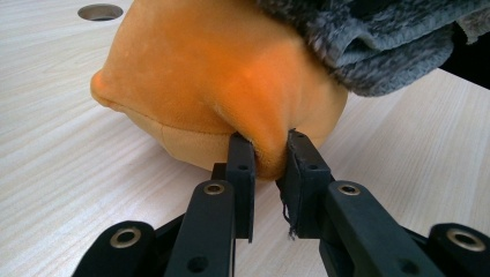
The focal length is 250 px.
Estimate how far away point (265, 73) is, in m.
0.085
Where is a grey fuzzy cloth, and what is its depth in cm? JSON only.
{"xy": [380, 43], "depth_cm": 9.6}
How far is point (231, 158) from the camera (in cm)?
8.1
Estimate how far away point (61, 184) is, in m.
0.152
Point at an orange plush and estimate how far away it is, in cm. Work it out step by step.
Location: (212, 73)
Opposite edges: (126, 16), (286, 131)
Size in the image = √((286 - 126)² + (131 - 16)²) = 197 px
Real size ≈ 7.4 cm
Depth = focal length × real size / size in the image = 250 × 7.4 / 197 = 9.4 cm
